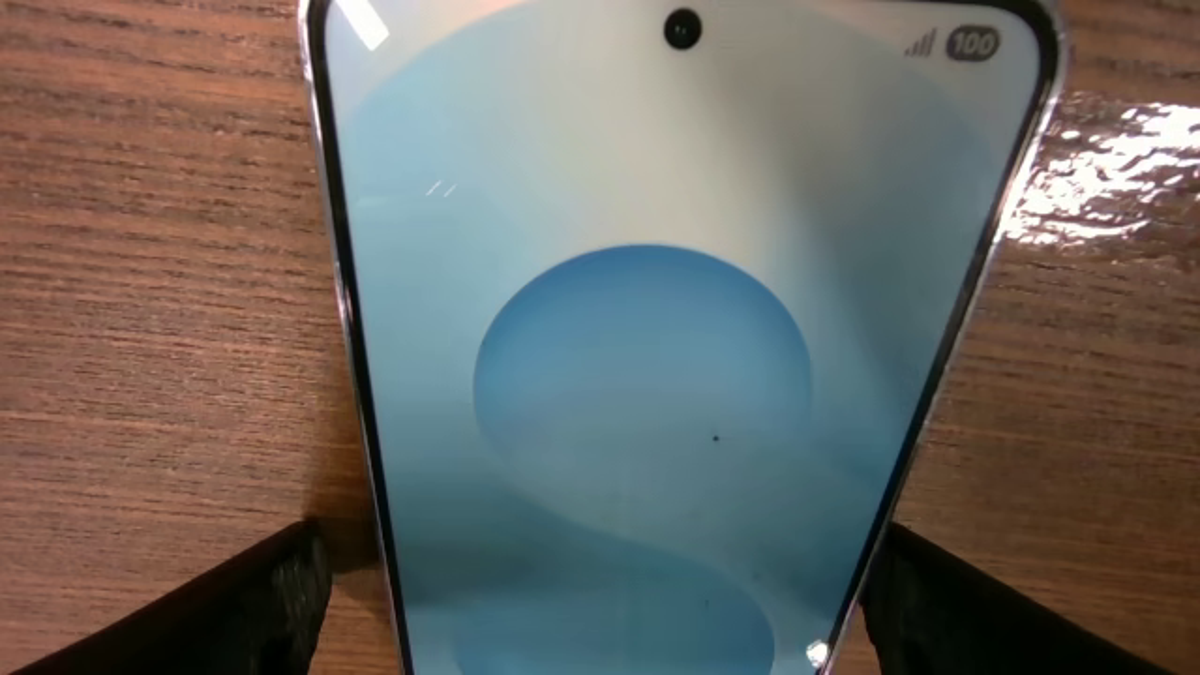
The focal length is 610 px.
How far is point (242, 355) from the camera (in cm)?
8.1
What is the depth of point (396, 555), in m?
0.088
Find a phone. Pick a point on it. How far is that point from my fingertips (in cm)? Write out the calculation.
Where the fingertips would meet: at (595, 554), depth ≈ 9.5 cm
Phone: at (664, 194), depth ≈ 6.4 cm
Ahead = object depth - fingertip depth = 6.4 - 9.5 = -3.1 cm
Right of the fingertips ≈ 0.8 cm
Down from the fingertips ≈ -4.9 cm
Total distance = √(ahead² + right² + down²) = √((-3.1)² + 0.8² + (-4.9)²) = 5.9 cm
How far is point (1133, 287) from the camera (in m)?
0.076
